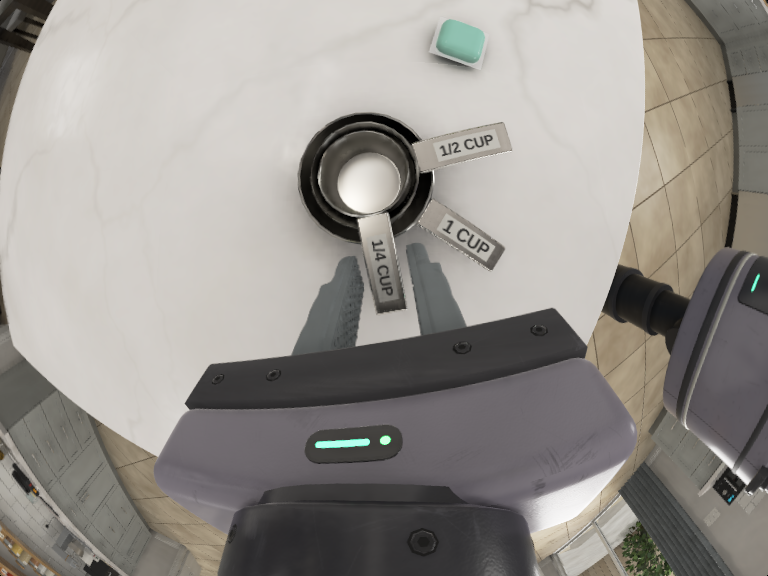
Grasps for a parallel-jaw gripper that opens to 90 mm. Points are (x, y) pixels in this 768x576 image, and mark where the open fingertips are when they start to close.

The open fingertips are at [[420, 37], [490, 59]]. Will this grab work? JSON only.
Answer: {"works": true}

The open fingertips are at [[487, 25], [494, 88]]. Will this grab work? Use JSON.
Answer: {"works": false, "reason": "slips"}

